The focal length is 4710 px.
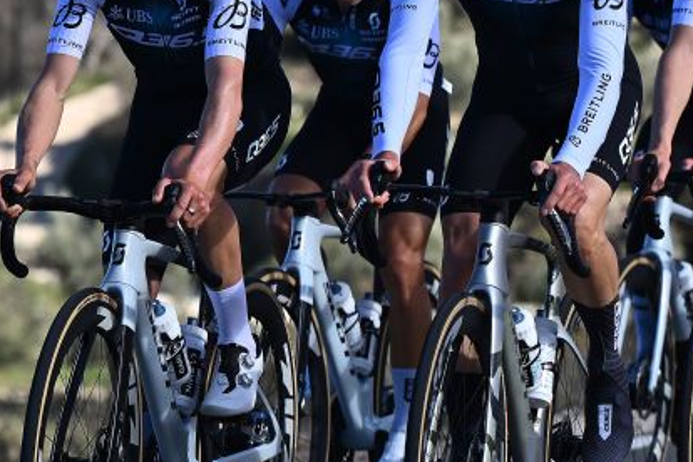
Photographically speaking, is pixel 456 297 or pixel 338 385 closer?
pixel 456 297

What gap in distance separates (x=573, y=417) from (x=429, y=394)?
2228 mm

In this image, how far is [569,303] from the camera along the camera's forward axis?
15.5 meters

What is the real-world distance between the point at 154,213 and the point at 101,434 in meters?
0.64

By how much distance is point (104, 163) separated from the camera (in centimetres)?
7949

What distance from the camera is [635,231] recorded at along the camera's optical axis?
17.5 metres

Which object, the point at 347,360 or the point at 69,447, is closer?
the point at 69,447

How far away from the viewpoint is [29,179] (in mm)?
12968

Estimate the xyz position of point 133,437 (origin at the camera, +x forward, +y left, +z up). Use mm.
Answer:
(13306, 603, -583)

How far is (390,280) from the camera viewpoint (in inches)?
570

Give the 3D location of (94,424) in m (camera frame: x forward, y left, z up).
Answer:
(13.18, 0.70, -0.54)

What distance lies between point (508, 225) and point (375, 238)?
0.67m

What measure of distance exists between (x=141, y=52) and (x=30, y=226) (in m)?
63.9

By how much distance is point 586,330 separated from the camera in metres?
14.7

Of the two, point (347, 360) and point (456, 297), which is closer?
point (456, 297)

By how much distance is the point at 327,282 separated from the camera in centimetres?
1557

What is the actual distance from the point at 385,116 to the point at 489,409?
0.97 m

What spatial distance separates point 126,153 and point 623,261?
259 cm

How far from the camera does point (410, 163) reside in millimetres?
15882

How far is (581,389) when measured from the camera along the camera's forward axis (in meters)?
14.7

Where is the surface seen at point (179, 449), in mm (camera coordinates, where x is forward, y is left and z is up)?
(13604, 481, -630)
